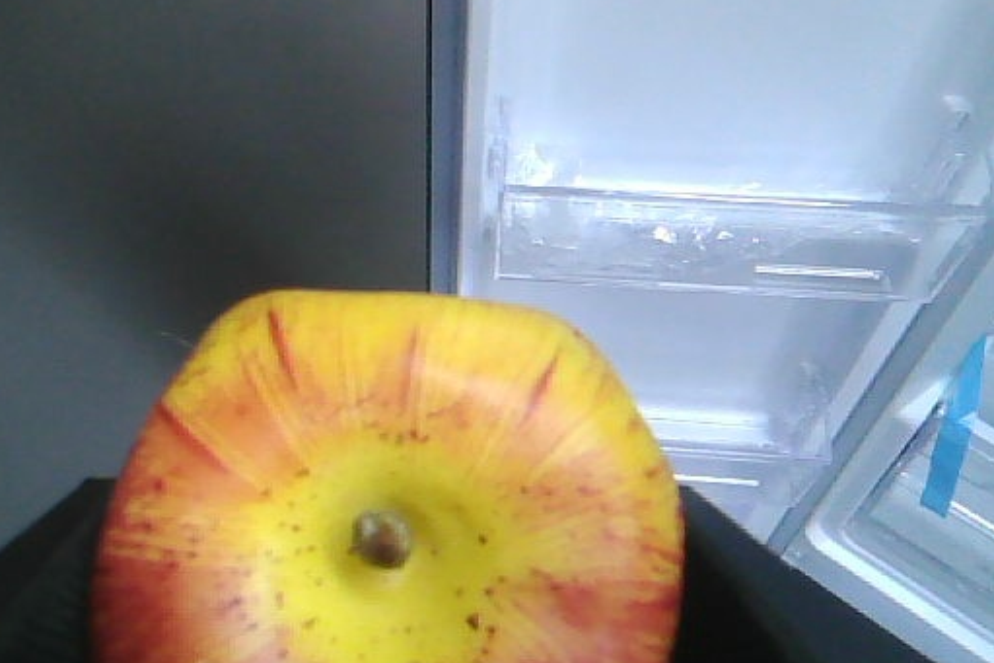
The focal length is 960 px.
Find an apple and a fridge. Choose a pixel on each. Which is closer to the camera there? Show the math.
Apple: at (391, 551), depth ~ 9.8 cm
Fridge: at (726, 100), depth ~ 57.1 cm
Compare the depths: 9.8 < 57.1
Closer to the camera: apple
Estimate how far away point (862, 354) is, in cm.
71.0
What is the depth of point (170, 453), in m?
0.101
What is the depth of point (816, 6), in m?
0.519
